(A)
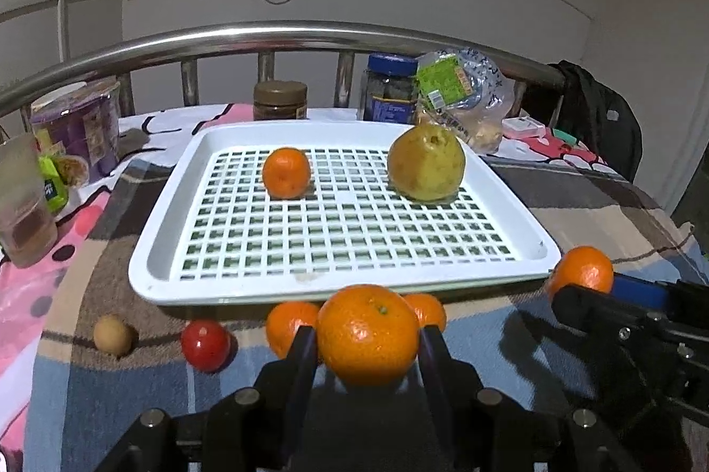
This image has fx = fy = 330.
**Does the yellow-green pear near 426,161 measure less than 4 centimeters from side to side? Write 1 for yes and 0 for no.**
0

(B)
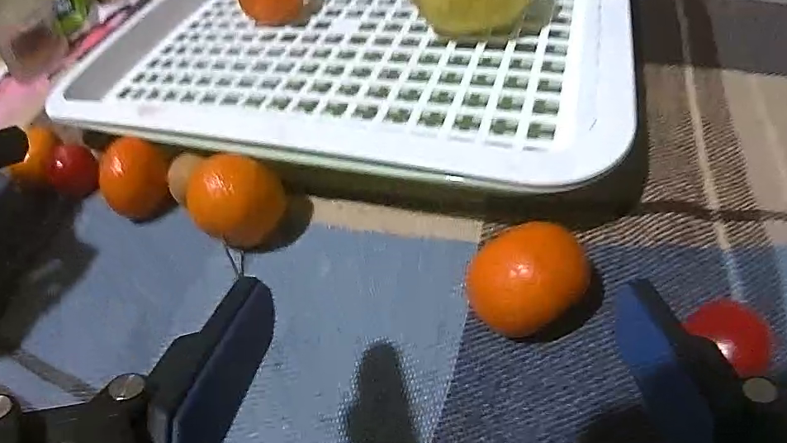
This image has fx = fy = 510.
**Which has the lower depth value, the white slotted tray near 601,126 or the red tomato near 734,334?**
The red tomato.

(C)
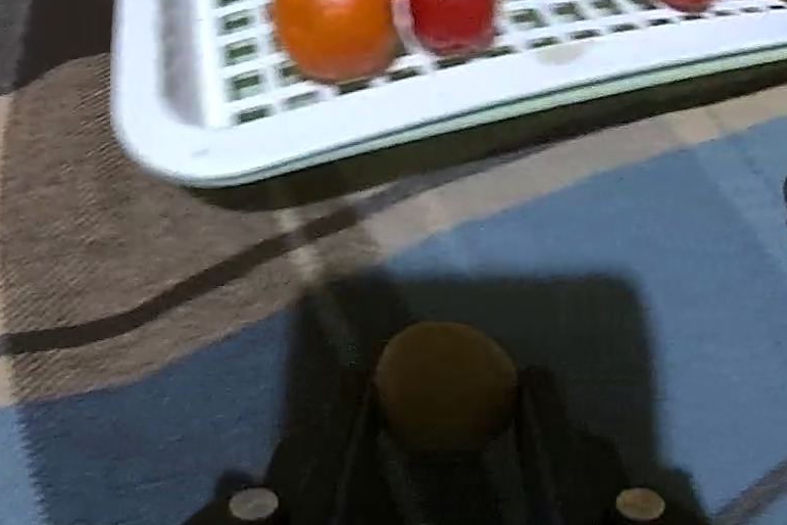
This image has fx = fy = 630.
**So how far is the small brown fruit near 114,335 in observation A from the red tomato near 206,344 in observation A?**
6.6 centimeters.

